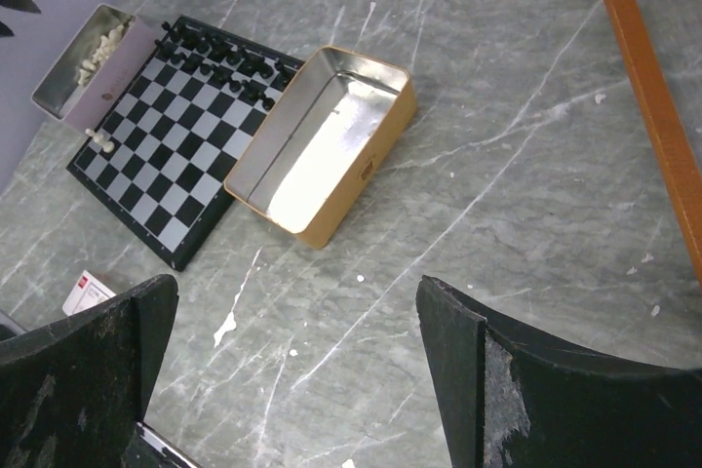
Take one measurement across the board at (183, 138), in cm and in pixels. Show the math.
True span: about 28.0 cm
Endpoints: (122, 221), (254, 43)
Apparent span = sqrt((254 - 122)^2 + (221 - 43)^2) = 222 px
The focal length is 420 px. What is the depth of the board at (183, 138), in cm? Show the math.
Distance from the camera = focal length * true span / apparent span = 420 * 28.0 / 222 = 53.0 cm
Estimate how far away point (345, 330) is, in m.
0.389
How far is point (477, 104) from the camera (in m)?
0.413
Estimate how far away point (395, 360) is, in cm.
36.4
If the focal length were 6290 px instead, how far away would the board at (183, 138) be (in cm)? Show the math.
Distance from the camera = focal length * true span / apparent span = 6290 * 28.0 / 222 = 793.3 cm
